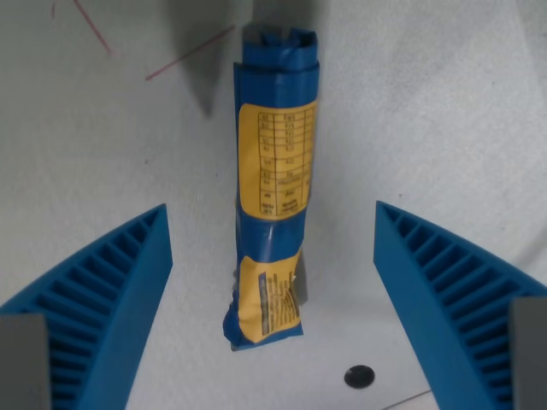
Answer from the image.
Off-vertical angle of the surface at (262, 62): 53°
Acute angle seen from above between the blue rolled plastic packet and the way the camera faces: 5°
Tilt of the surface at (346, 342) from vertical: 90°
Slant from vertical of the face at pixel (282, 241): 71°
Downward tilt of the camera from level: 64°
